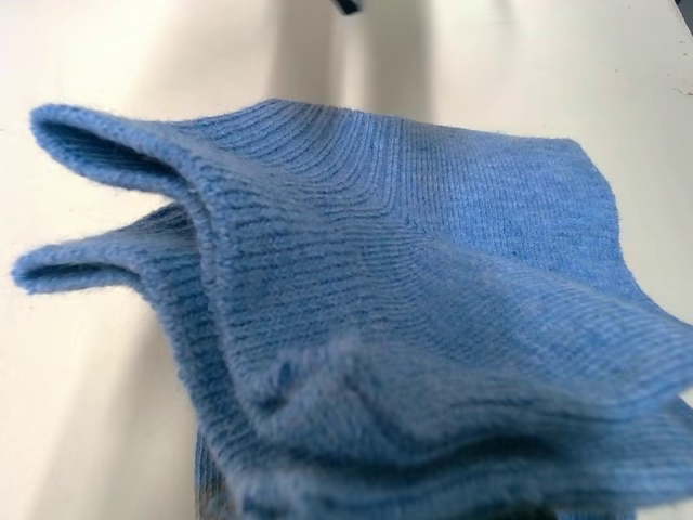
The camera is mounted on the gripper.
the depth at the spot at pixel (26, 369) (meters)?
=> ~0.108 meters.
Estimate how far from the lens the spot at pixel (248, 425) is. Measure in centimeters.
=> ~7.1 centimeters.
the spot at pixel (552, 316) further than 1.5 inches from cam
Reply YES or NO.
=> YES.
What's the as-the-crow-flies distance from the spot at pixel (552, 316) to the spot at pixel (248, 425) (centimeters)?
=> ~6.1 centimeters.
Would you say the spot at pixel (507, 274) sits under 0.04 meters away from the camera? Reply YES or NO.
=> NO.
